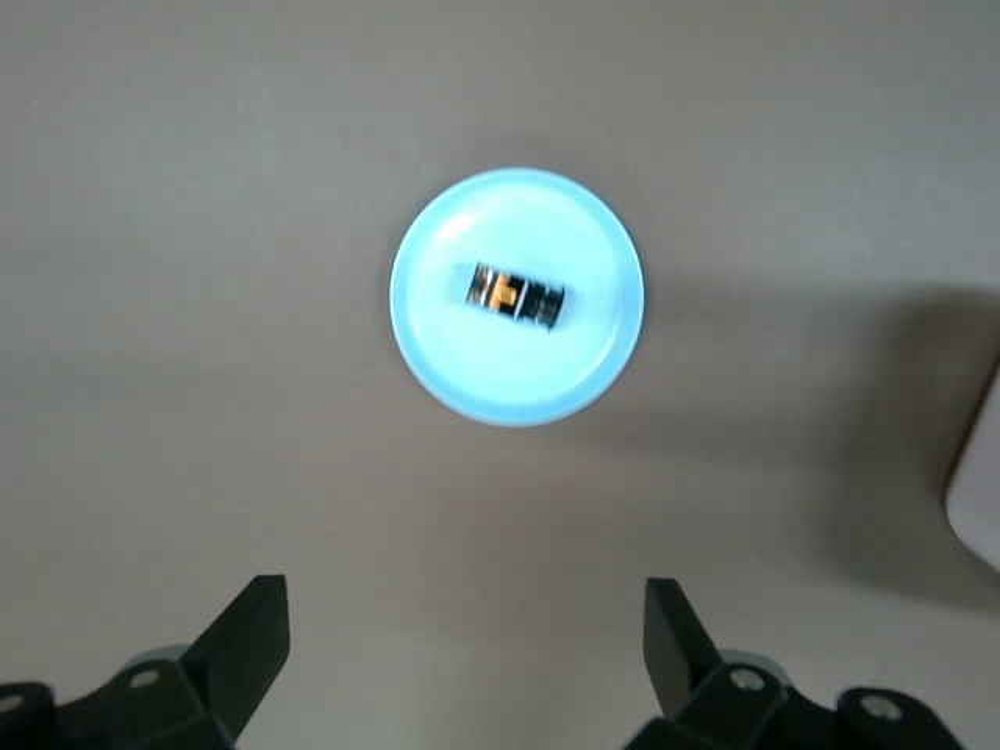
Prompt: Can I get the width of the light blue plate at (533, 225)? Use centimeters.
Response: approx. 18.5 cm

